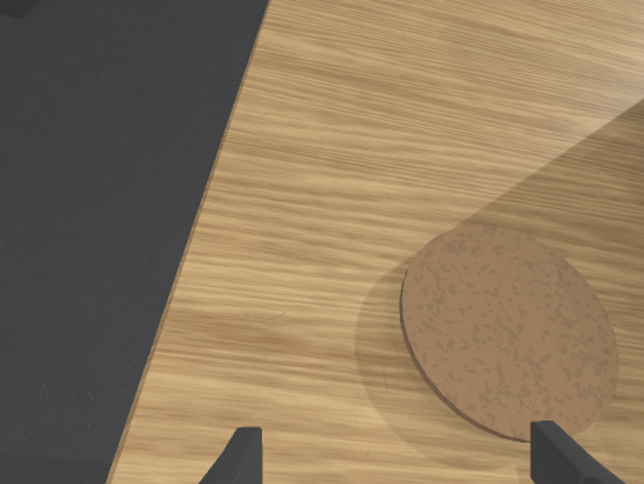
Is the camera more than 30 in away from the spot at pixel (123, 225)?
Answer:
yes
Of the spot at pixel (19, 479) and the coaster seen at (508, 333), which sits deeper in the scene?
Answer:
The spot at pixel (19, 479) sits farther back.
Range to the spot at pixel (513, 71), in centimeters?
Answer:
26.3 cm, roughly.
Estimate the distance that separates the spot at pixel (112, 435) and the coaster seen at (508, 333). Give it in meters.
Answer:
Around 0.961 m, point to point.
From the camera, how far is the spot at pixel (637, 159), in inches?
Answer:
That's 9.1 in.
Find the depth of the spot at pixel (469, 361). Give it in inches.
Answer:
5.9 in.
